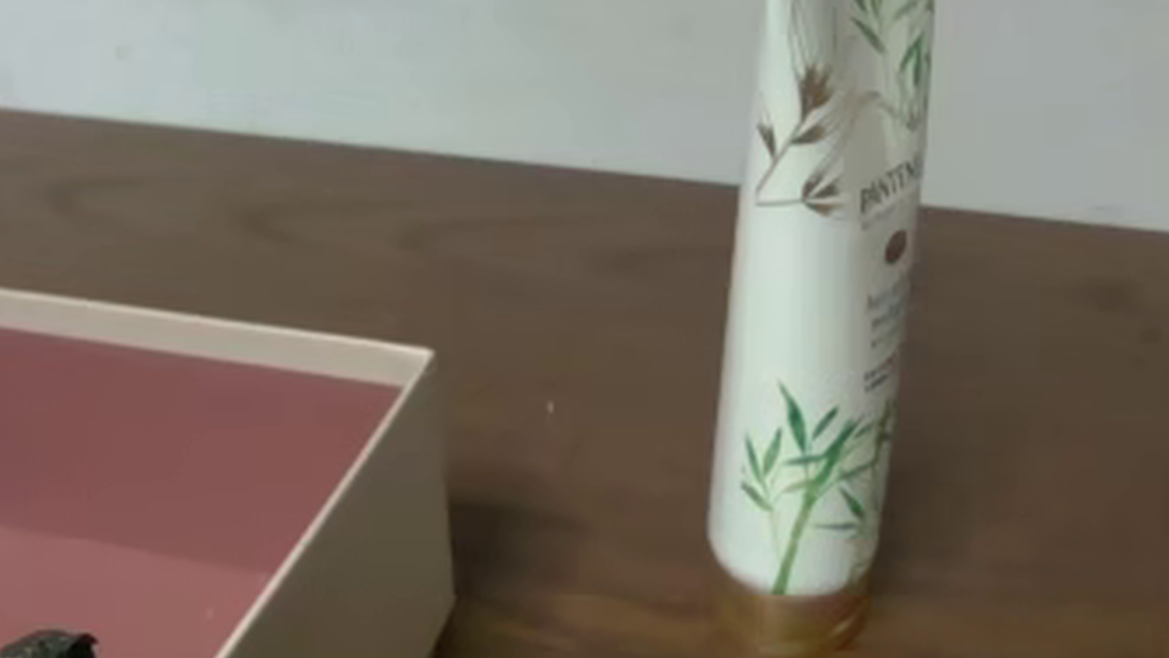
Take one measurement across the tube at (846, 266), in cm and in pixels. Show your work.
Actual size ≈ 4.7 cm
Endpoints: (732, 255), (913, 273)
Apparent size = √((913 - 732)² + (273 - 255)²) = 182 px
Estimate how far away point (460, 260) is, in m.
0.545
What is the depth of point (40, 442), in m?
0.344
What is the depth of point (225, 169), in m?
0.637
